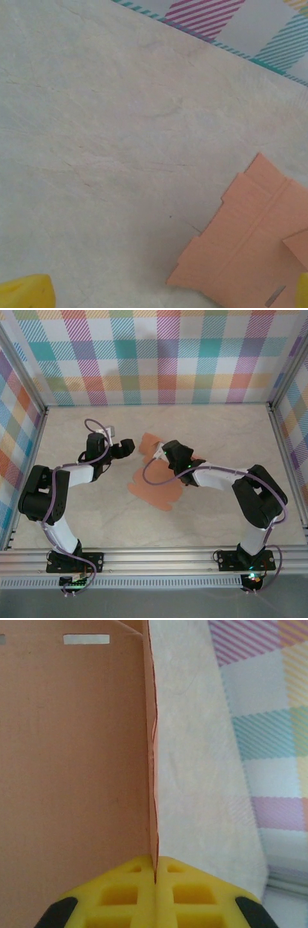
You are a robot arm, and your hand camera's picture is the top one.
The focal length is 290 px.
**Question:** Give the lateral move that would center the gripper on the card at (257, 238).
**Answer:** right 0.055 m

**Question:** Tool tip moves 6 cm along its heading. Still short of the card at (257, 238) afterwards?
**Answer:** yes

